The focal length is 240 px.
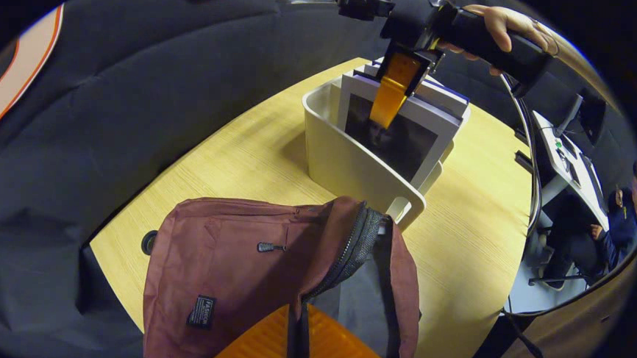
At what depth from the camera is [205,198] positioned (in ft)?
1.00

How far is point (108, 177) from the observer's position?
1.008 feet

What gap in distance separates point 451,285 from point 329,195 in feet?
1.02

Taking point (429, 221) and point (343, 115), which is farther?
point (429, 221)

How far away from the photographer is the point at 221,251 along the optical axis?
0.26 meters

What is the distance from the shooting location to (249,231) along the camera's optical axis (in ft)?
0.94

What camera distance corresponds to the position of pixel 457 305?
320 millimetres

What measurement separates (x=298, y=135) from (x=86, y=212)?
0.50m

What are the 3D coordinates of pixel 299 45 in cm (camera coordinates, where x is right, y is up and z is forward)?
(-3.3, 37.6, 48.9)

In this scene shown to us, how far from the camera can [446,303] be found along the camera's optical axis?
0.32 meters

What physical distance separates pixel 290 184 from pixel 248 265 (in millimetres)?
230

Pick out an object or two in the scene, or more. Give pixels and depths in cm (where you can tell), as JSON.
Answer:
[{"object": "wooden table", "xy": [233, 159], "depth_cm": 48.2}, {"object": "white bookshelf", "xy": [343, 159], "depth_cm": 36.2}, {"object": "maroon schoolbag", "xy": [218, 263], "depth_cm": 25.1}, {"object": "person", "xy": [618, 219]}]

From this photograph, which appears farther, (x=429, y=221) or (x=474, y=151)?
(x=474, y=151)

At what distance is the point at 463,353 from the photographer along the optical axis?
0.26 metres

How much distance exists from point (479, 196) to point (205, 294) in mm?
598

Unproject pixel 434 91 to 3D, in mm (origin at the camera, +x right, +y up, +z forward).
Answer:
(168, 149, 290)

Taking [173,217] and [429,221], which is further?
[429,221]

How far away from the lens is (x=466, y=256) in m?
0.38
